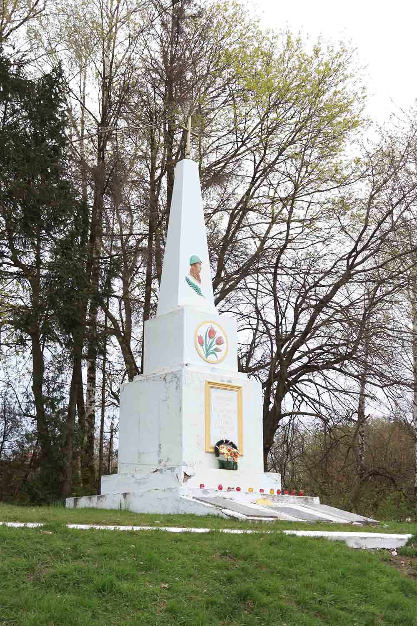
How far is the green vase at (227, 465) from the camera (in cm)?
1209.4
